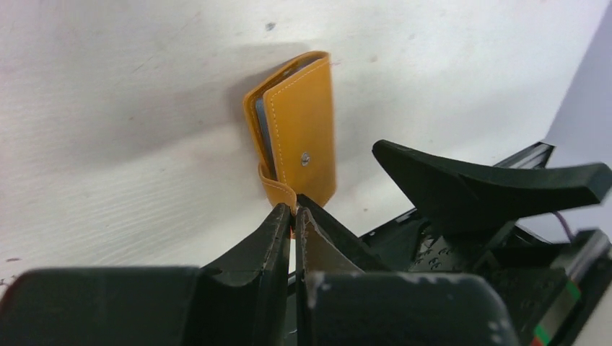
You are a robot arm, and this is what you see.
point <314, 260> depth from viewpoint	8 cm
depth reading for point <595, 307>	11 cm
point <483, 81> or point <430, 259> in front	Point <430, 259>
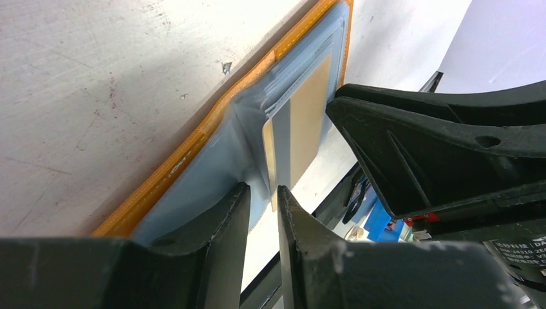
point <146, 157> depth from viewpoint	9 cm
depth reading for point <380, 71>	26 cm
point <545, 158> or point <94, 279> in front	Point <94, 279>
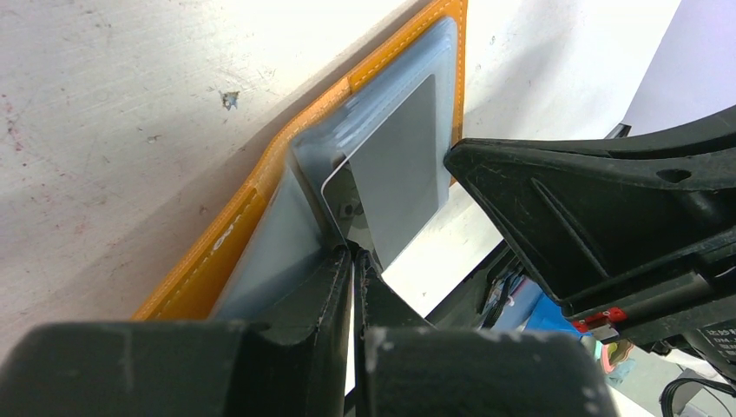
point <97, 210> depth from viewpoint	8 cm
depth reading for point <536, 130>	28 cm
point <620, 125> or point <377, 286> in front	Point <377, 286>
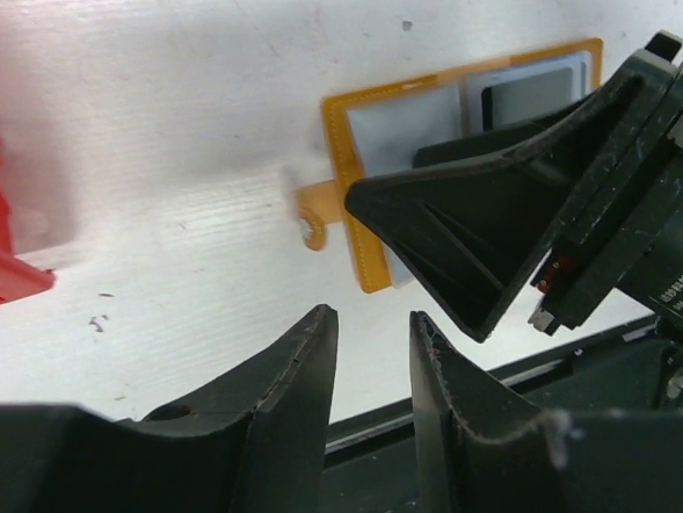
point <121, 266> depth from viewpoint	24 cm
depth reading for point <608, 136>	13 cm
point <547, 108> or point <609, 286> in front	Point <609, 286>
